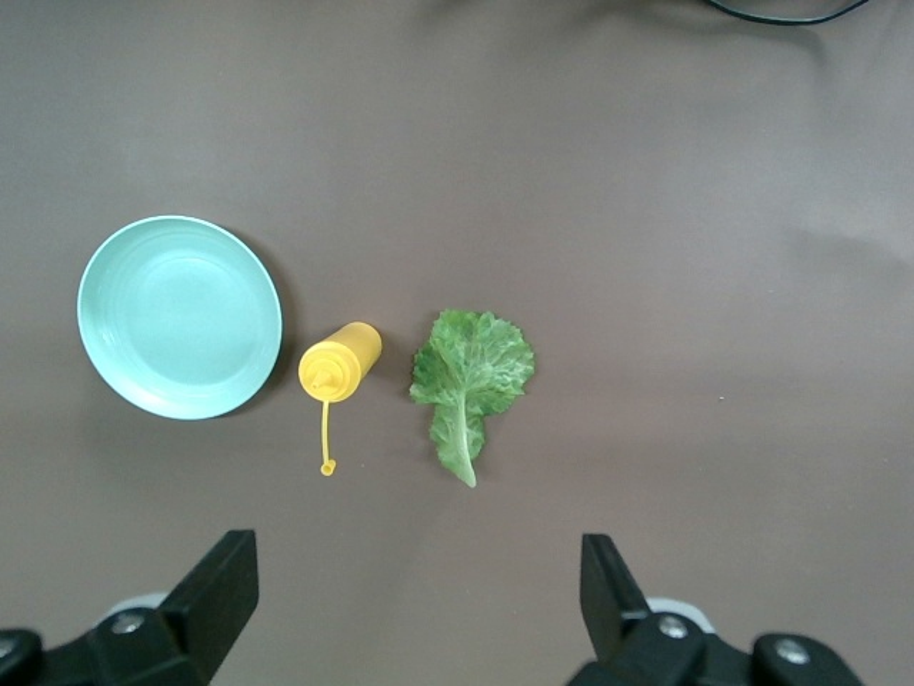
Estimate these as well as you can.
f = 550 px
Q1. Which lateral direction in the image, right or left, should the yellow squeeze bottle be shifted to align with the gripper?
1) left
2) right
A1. 2) right

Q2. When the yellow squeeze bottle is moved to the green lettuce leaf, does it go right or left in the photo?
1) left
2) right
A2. 2) right

